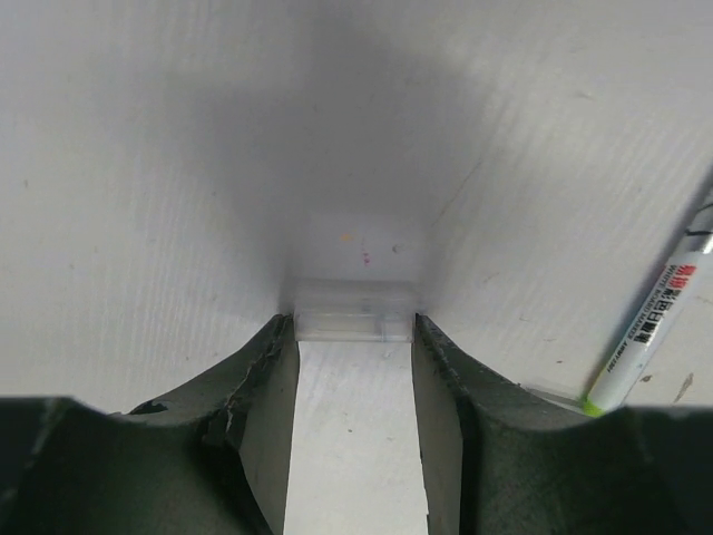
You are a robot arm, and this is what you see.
Camera-to-pen at 684,270 range?
(a) 3.7 centimetres (b) 6.9 centimetres (c) 12.8 centimetres
(c)
So is the pen at 684,270 left of the fingers, or right of them?
(a) right (b) left
(a)
